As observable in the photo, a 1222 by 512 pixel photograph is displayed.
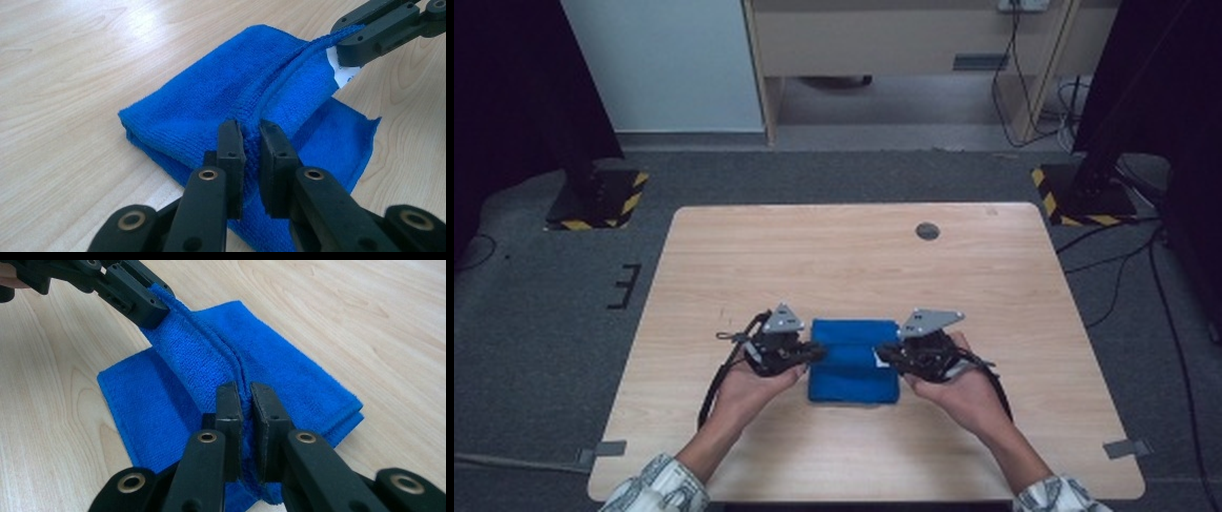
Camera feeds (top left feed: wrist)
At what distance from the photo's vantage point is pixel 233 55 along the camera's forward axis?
0.623 feet

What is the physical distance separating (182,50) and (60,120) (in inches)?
4.71

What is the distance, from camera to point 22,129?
16.1 centimetres

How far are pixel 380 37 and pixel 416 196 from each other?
12.6 centimetres

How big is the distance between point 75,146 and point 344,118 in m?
0.211

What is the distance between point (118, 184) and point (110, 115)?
56 millimetres

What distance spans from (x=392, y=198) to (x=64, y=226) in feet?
0.721

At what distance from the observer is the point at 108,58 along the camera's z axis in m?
0.205

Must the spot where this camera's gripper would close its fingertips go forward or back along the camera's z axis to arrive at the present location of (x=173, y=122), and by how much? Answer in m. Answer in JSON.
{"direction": "forward", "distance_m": 0.035}

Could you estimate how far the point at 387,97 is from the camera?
0.221 metres

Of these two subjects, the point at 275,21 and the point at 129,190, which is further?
the point at 275,21

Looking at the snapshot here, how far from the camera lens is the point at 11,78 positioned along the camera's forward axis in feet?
0.597

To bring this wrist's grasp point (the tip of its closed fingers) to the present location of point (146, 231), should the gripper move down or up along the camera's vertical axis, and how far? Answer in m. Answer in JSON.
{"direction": "down", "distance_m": 0.017}

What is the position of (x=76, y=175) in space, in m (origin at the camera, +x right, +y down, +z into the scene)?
(-0.096, 0.033, 0.149)

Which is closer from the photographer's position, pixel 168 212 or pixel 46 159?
pixel 168 212

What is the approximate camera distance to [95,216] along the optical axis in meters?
0.138

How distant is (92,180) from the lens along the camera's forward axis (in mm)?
148

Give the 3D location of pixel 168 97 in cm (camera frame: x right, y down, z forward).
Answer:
(-3.9, -2.0, 16.2)

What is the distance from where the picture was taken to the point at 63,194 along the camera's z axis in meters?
0.142

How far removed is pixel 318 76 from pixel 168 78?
0.411 feet

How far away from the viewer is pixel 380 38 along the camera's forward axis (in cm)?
12.7

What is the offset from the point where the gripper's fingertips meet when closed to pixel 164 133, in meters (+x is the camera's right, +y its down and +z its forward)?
(-0.045, -0.003, 0.024)

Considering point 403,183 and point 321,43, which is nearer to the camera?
point 321,43

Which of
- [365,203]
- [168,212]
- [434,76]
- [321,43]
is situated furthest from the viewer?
[434,76]

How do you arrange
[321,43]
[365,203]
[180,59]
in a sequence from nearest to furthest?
1. [321,43]
2. [365,203]
3. [180,59]

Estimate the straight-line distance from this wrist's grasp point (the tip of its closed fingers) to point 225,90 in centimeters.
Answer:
6.9

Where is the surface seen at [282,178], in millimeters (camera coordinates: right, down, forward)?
(19, 17, 73)
